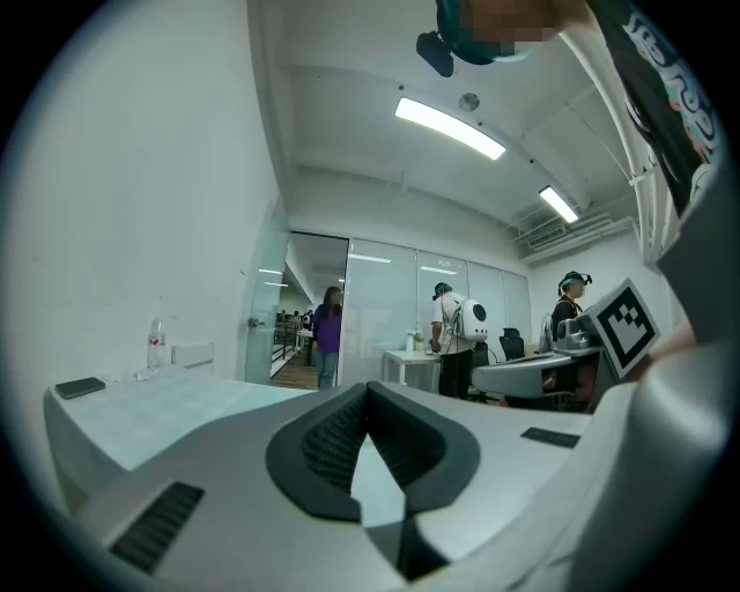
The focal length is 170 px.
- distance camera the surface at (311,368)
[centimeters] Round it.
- around 351 centimeters
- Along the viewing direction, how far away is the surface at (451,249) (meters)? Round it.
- around 2.86 meters
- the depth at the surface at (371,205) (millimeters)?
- around 2602 millimeters
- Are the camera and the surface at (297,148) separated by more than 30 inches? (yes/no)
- yes
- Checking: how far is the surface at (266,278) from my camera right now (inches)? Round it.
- around 61 inches
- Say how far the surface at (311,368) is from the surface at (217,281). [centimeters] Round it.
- around 311 centimeters
